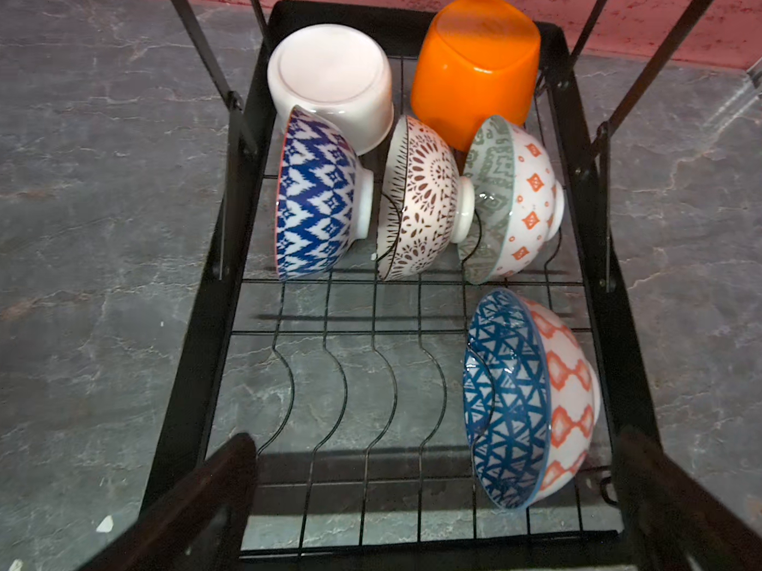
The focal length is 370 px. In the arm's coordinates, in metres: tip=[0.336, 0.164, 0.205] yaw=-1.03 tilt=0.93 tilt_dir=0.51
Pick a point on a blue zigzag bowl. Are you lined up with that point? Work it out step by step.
Blue zigzag bowl: at (325, 189)
Spot straight below the gripper: (414, 445)
Offset right in the image ~ -0.057 m
Offset up in the image ~ 0.132 m
Image right, in the arm's axes = (cos(yaw), sin(yaw)) = (cos(-1.03), sin(-1.03)) = (0.515, -0.857)
Image up, in the arm's axes = (-sin(yaw), cos(yaw)) = (0.857, 0.515)
Move = offset right * image right + offset up * image up = -0.057 * (0.515, -0.857) + 0.132 * (0.857, 0.515) = (0.084, 0.117) m
Target = tip + move = (0.336, 0.164) + (0.084, 0.117) = (0.420, 0.281) m
Length of the move = sqrt(0.084**2 + 0.117**2) = 0.144 m
Lined up (within 0.02 m)? 0.144 >= 0.02, so no
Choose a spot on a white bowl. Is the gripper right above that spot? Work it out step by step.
White bowl: at (329, 73)
Spot straight below the gripper: (414, 445)
Offset right in the image ~ -0.074 m
Offset up in the image ~ 0.256 m
Image right, in the arm's axes = (cos(yaw), sin(yaw)) = (cos(-1.03), sin(-1.03)) = (0.515, -0.857)
Image up, in the arm's axes = (-sin(yaw), cos(yaw)) = (0.857, 0.515)
Move = offset right * image right + offset up * image up = -0.074 * (0.515, -0.857) + 0.256 * (0.857, 0.515) = (0.181, 0.195) m
Target = tip + move = (0.336, 0.164) + (0.181, 0.195) = (0.517, 0.359) m
Length of the move = sqrt(0.181**2 + 0.195**2) = 0.266 m
Lined up (within 0.02 m)? 0.266 >= 0.02, so no
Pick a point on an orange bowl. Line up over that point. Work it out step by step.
Orange bowl: at (478, 57)
Spot straight below the gripper: (414, 445)
Offset right in the image ~ 0.045 m
Offset up in the image ~ 0.256 m
Image right, in the arm's axes = (cos(yaw), sin(yaw)) = (cos(-1.03), sin(-1.03)) = (0.515, -0.857)
Image up, in the arm's axes = (-sin(yaw), cos(yaw)) = (0.857, 0.515)
Move = offset right * image right + offset up * image up = 0.045 * (0.515, -0.857) + 0.256 * (0.857, 0.515) = (0.243, 0.093) m
Target = tip + move = (0.336, 0.164) + (0.243, 0.093) = (0.579, 0.257) m
Length of the move = sqrt(0.243**2 + 0.093**2) = 0.260 m
Already lined up (within 0.02 m)? 0.260 >= 0.02, so no
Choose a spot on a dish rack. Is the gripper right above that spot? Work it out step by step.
Dish rack: at (322, 364)
Spot straight below the gripper: (414, 445)
Offset right in the image ~ -0.072 m
Offset up in the image ~ 0.054 m
Image right, in the arm's axes = (cos(yaw), sin(yaw)) = (cos(-1.03), sin(-1.03)) = (0.515, -0.857)
Image up, in the arm's axes = (-sin(yaw), cos(yaw)) = (0.857, 0.515)
Move = offset right * image right + offset up * image up = -0.072 * (0.515, -0.857) + 0.054 * (0.857, 0.515) = (0.009, 0.090) m
Target = tip + move = (0.336, 0.164) + (0.009, 0.090) = (0.345, 0.254) m
Length of the move = sqrt(0.009**2 + 0.090**2) = 0.090 m
Lined up (within 0.02 m)? 0.090 >= 0.02, so no
